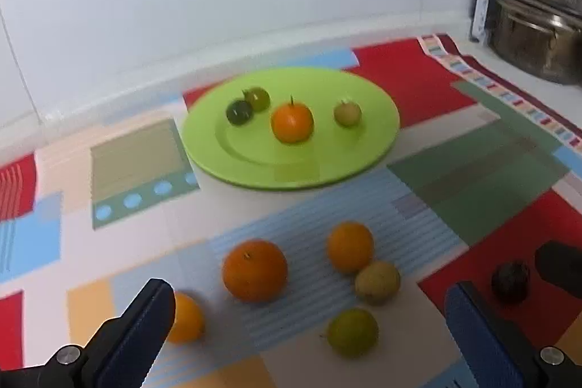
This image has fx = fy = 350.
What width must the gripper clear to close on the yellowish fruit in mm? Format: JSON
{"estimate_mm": 29}
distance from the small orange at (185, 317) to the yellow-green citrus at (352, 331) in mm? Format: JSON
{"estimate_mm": 94}
